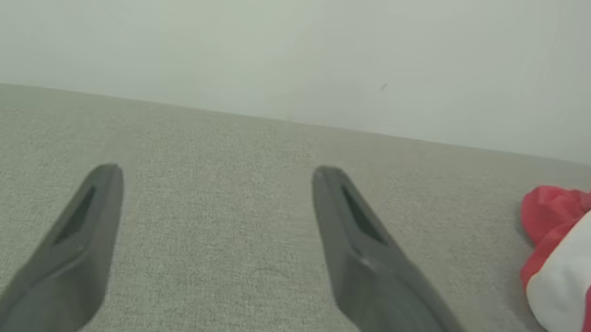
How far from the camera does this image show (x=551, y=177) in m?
0.521

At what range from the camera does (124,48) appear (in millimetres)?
618

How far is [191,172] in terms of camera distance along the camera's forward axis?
0.362m

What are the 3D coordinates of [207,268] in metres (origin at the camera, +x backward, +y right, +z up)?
(-0.279, -0.052, -0.062)

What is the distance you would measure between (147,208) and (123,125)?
0.424 ft

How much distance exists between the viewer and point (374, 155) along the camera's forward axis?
466mm

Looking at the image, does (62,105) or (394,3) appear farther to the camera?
(394,3)

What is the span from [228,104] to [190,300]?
1.492 ft

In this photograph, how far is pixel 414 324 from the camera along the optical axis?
7.7 centimetres

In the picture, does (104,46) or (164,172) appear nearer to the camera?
(164,172)

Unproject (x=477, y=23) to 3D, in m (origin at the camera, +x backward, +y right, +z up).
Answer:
(-0.691, 0.240, 0.191)

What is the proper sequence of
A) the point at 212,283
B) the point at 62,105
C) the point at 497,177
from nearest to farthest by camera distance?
1. the point at 212,283
2. the point at 62,105
3. the point at 497,177

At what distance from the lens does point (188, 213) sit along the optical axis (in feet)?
1.043

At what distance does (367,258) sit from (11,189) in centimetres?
29.4

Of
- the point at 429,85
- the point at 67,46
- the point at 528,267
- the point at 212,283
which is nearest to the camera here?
the point at 212,283

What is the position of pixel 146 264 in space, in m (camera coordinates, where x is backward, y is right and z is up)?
(-0.270, -0.087, -0.059)

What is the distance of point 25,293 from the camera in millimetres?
68

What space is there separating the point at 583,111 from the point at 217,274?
2.312 ft

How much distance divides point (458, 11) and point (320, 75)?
0.641 ft

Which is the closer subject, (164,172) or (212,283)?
(212,283)

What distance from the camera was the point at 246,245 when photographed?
30.4cm

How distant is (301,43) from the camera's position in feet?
2.164

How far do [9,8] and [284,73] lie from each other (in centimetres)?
38.3
